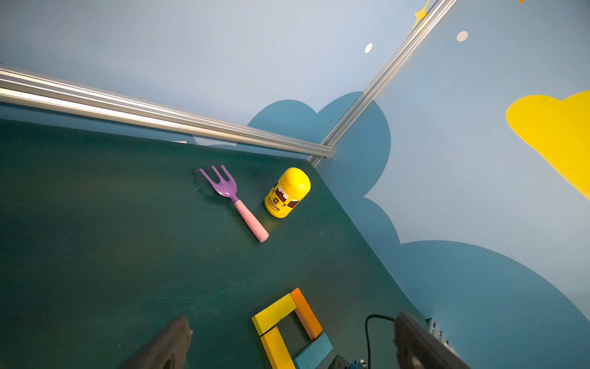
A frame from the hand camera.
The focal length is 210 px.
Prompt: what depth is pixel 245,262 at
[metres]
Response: 0.387 m.

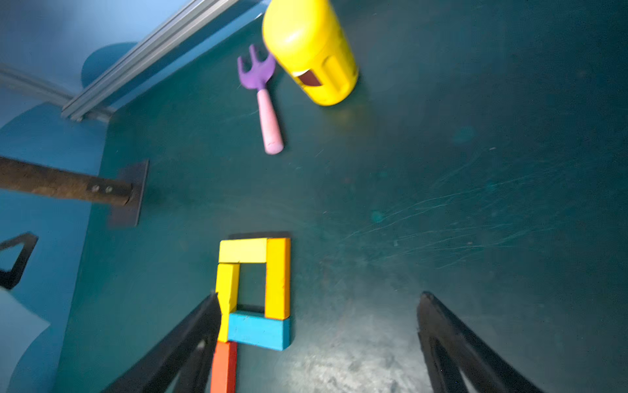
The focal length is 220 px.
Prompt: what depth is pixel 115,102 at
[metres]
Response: 0.684 m.

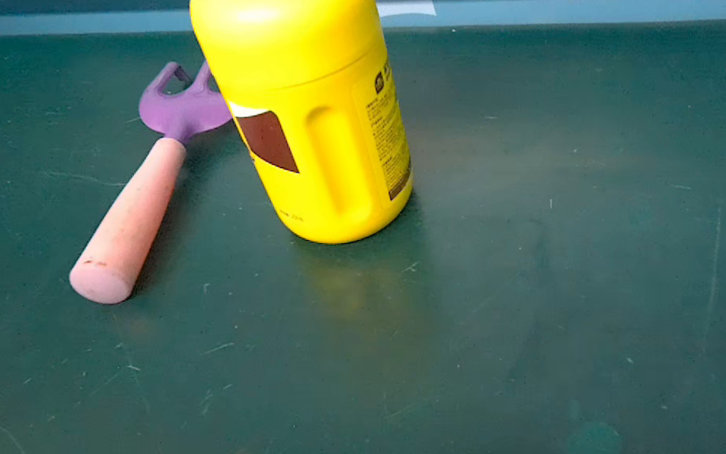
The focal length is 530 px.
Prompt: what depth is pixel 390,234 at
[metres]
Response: 0.279 m.

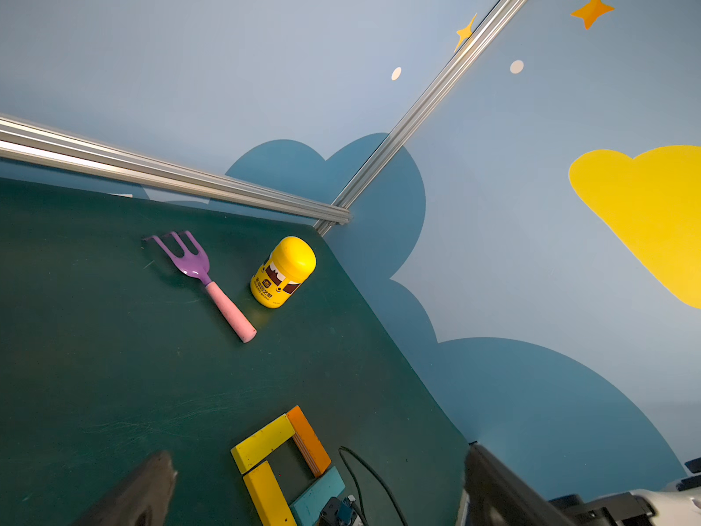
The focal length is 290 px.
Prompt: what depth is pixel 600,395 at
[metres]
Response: 0.630 m.

